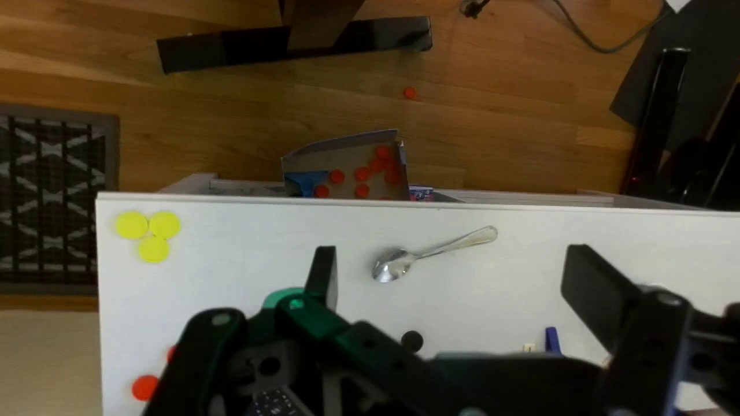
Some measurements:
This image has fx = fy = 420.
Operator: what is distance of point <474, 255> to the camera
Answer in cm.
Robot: about 60.2 cm
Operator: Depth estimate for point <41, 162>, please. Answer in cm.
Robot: about 100.3 cm
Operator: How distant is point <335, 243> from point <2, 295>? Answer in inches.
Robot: about 40.3 in
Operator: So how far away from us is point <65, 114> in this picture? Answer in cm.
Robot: about 99.3 cm
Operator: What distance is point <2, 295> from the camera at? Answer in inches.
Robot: about 41.7 in
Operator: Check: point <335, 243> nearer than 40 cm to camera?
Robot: nope
